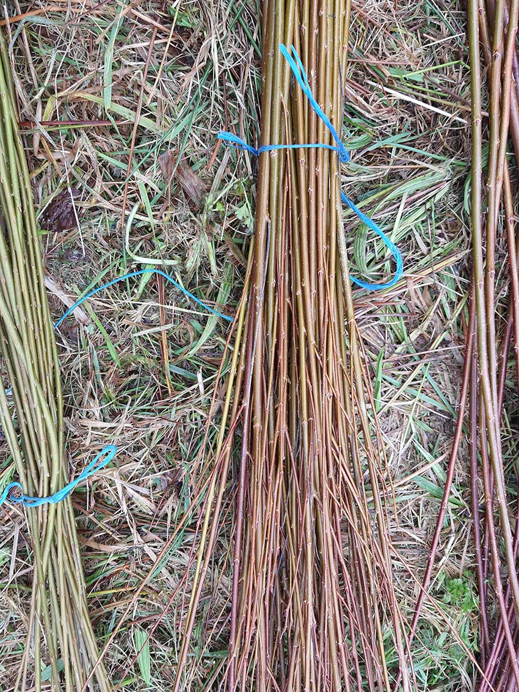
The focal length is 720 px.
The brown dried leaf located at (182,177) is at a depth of 86.1 cm.
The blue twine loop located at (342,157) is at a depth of 83.6 cm.
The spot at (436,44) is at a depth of 87.7 cm.
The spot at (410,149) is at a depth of 87.5 cm.
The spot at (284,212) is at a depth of 80.1 cm.
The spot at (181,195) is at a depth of 86.3 cm.
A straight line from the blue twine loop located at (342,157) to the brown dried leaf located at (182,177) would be 19.0 cm long.
